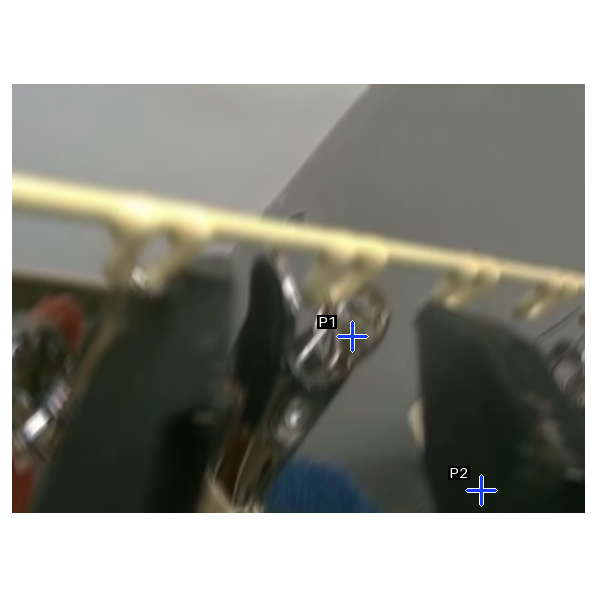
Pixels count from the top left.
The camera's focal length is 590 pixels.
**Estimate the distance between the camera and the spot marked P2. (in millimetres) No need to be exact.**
76

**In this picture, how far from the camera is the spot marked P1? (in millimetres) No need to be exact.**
101

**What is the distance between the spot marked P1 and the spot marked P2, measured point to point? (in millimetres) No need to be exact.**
34

